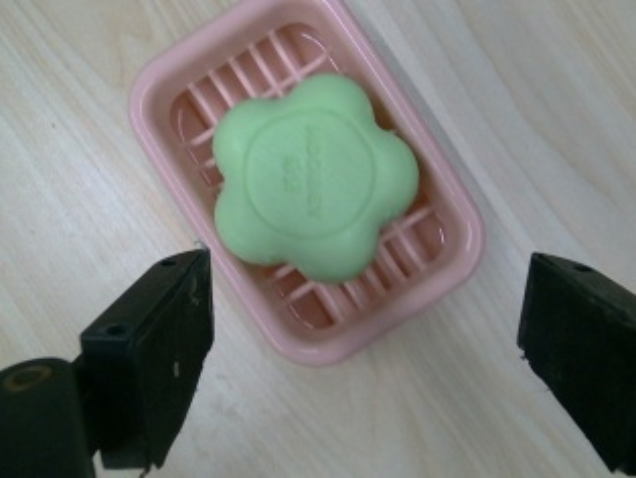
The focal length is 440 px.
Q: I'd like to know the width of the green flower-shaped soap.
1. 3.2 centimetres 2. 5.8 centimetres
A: 2.
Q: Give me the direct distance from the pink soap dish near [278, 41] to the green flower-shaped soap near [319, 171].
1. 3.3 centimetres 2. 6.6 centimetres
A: 2.
